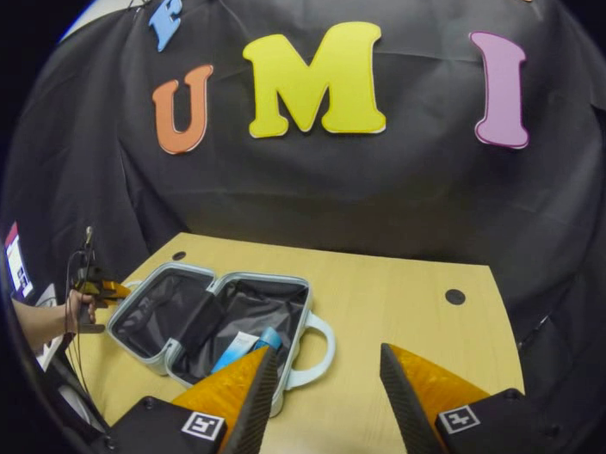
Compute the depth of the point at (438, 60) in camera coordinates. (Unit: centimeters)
47.8 cm, roughly.
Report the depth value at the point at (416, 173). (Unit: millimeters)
Roughly 637 mm from the viewpoint.
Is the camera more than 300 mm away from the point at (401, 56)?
yes
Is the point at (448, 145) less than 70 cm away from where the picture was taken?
yes
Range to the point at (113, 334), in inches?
18.5 in.
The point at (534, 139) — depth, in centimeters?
The depth is 47.7 cm.
